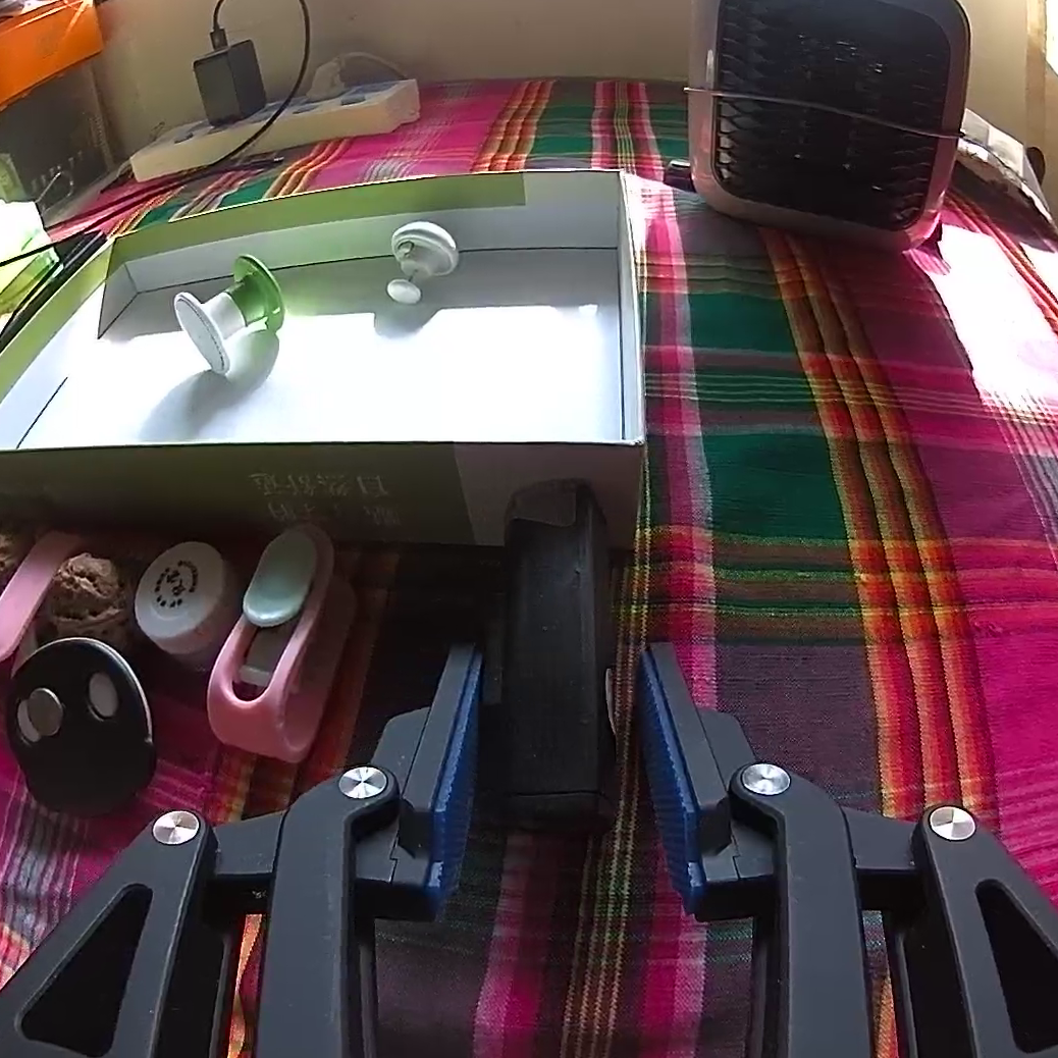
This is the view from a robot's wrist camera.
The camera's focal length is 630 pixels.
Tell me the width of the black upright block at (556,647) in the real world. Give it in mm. ~20 mm
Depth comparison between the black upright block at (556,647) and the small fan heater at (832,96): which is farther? the small fan heater
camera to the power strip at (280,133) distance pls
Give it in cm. ~37.8 cm
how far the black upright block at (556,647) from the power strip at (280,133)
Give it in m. ~0.454 m
